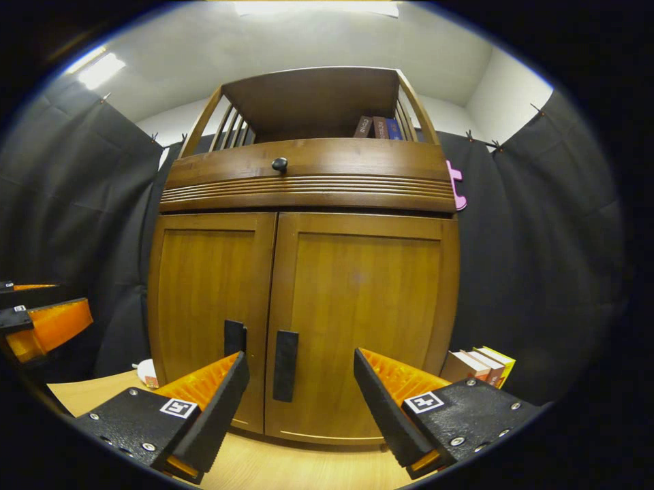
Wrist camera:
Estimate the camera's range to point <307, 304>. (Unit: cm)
32.6 centimetres

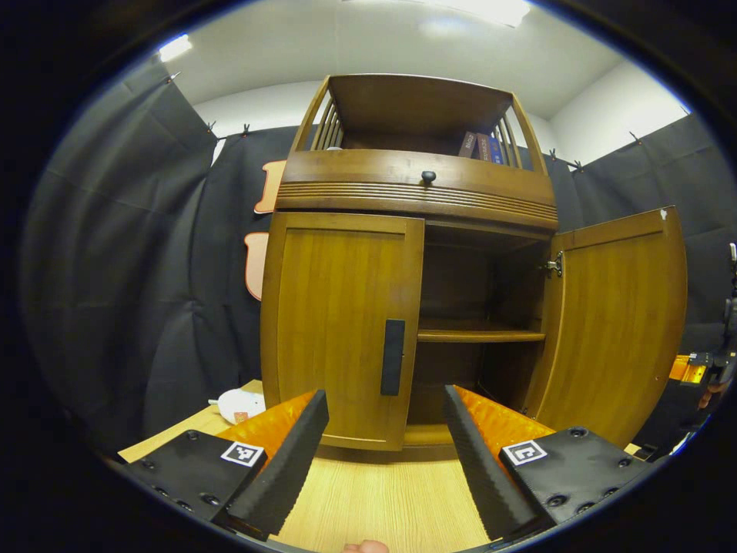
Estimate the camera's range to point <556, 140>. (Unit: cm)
100.3 centimetres

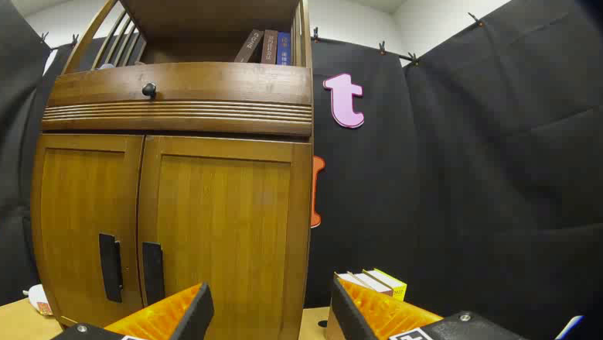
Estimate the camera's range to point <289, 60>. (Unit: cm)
70.4 centimetres

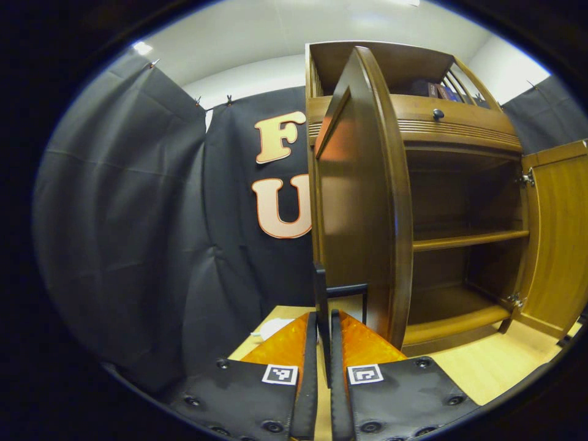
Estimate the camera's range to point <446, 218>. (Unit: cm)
58.3 centimetres

